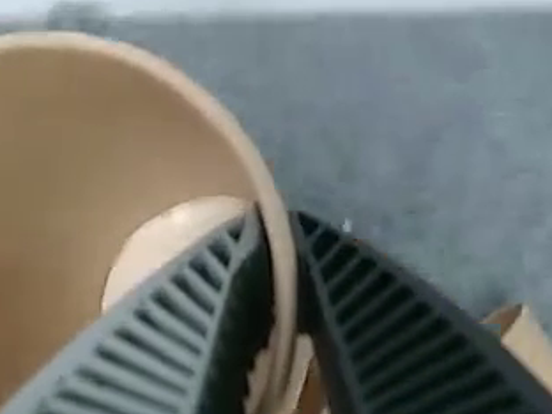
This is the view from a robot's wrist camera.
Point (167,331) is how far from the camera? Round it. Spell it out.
Four inches
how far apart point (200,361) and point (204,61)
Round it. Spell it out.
Sixteen inches
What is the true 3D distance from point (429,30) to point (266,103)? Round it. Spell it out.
Five inches
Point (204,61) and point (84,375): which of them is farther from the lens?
Point (204,61)
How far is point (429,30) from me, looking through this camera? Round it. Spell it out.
Twenty-one inches
